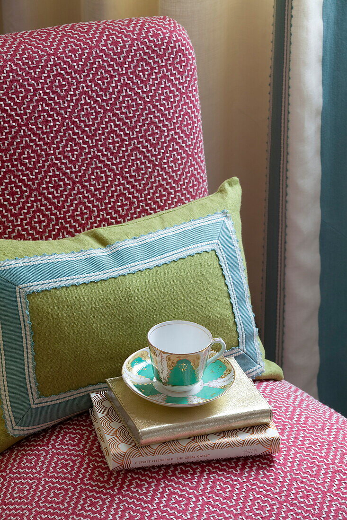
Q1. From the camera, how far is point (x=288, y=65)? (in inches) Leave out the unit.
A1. 52.8

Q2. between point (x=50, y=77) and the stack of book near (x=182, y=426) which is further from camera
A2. point (x=50, y=77)

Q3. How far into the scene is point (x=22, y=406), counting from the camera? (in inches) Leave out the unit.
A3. 39.9

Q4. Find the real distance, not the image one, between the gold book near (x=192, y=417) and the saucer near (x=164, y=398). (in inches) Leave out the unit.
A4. 1.6

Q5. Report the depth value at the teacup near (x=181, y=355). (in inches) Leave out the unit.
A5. 38.0

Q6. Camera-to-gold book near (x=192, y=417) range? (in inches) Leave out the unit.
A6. 38.4

